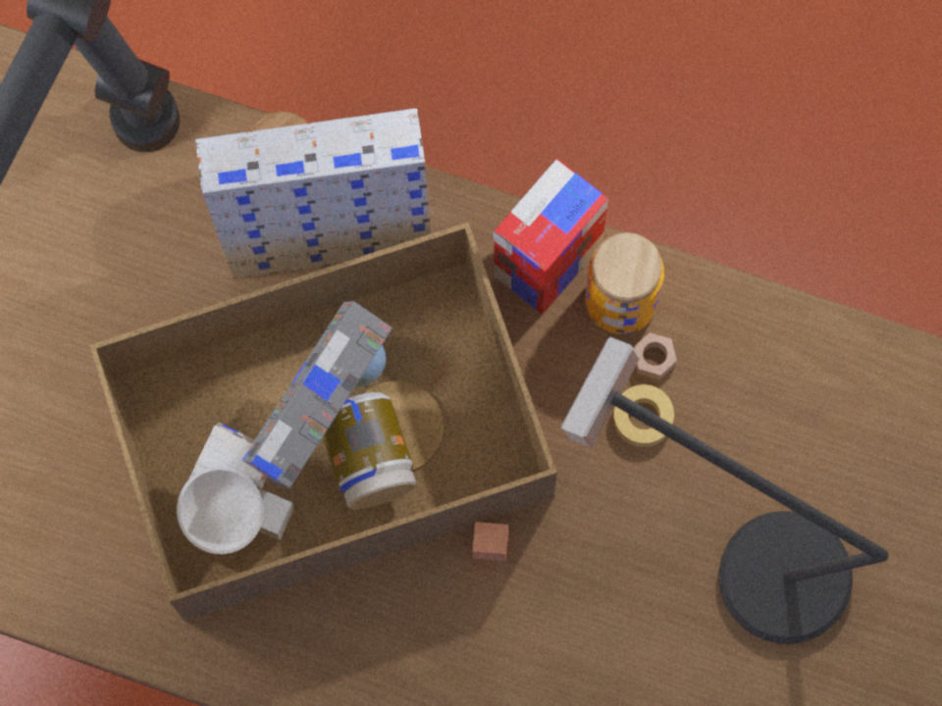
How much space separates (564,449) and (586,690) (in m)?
0.239

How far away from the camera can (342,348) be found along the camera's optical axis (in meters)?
2.455

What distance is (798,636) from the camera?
2496 millimetres

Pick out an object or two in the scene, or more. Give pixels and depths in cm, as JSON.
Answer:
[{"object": "cube", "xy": [275, 515], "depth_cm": 251.1}, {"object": "jar", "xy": [369, 452], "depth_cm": 247.9}]

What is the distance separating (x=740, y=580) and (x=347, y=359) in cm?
43.6

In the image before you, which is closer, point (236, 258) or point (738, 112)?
point (236, 258)

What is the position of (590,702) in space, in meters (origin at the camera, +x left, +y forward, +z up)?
(-0.115, 2.499, -0.336)

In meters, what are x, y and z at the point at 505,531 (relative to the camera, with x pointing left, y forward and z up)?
(-0.034, 2.503, -0.173)

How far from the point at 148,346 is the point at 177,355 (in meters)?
0.064

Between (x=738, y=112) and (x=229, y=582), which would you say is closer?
(x=229, y=582)

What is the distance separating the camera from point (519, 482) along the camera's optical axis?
243.2 centimetres

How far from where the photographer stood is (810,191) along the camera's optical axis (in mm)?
3373

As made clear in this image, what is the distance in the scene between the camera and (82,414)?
8.455 feet

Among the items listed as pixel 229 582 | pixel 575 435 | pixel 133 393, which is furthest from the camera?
pixel 133 393

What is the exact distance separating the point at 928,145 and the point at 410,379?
108.3 centimetres

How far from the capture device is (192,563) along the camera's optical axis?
253.5 cm

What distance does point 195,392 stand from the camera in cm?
257.8

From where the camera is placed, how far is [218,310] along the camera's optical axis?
2484 millimetres
